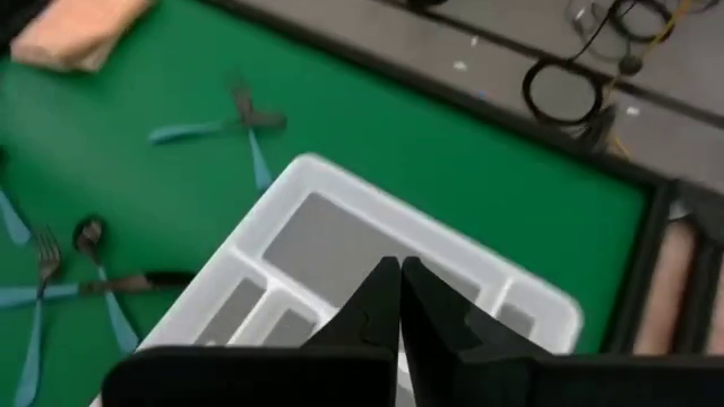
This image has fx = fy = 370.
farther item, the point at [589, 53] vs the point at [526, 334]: the point at [589, 53]
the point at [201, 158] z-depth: 44.1 cm
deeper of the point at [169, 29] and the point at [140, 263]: the point at [169, 29]
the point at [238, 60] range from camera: 50.8 cm
